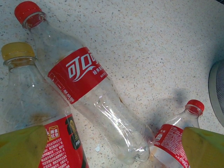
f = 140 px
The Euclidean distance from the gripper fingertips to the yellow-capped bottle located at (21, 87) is 11 cm.
